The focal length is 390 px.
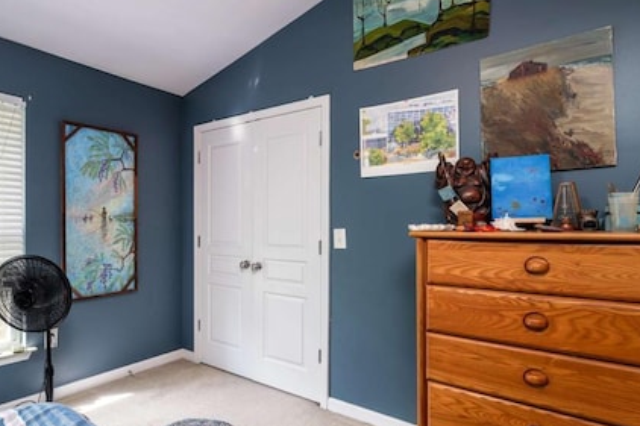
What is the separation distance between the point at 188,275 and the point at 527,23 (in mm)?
3048

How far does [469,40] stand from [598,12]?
534mm

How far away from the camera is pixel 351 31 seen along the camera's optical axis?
2699mm

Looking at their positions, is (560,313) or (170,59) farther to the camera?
(170,59)

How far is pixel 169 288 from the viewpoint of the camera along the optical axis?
3.42 meters

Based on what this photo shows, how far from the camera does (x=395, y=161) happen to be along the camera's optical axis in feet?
8.29

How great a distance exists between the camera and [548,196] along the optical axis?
2.00 metres

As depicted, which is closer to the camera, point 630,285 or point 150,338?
point 630,285

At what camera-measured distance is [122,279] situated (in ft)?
9.72

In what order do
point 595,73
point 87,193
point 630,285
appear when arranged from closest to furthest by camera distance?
point 630,285, point 595,73, point 87,193

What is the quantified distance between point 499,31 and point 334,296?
180 centimetres

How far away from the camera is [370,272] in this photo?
257 centimetres

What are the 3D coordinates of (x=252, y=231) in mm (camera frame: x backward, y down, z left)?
(-3100, 150, 577)

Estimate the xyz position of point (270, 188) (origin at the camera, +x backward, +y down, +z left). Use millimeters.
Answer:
(-3003, -187, 413)

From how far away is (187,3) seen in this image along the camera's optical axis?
247cm

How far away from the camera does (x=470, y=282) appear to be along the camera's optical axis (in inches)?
70.4

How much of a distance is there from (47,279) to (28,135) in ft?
3.53

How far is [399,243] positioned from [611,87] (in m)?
1.22

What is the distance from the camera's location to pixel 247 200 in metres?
3.12

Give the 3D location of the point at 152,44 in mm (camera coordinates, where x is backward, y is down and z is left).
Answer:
(-2755, -1258, 1269)

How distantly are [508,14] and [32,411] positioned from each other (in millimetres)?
2793

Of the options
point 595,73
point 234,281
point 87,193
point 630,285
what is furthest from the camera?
point 234,281
